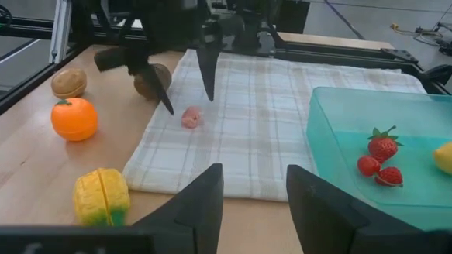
Operator: If the strawberry @ (382, 145) slid a bit rightward in the camera's view, would the room between it and the gripper become larger or smaller?
a: smaller b: larger
Robot: b
Operator: Should someone push the strawberry @ (382, 145) leftward, as the camera sees it, to bring it within the gripper's reach?
a: yes b: no
Robot: a
Operator: From the wrist camera's view, if the gripper slides left, is it moving toward or away from the red tomato @ (368, 165)?
a: toward b: away from
Robot: b
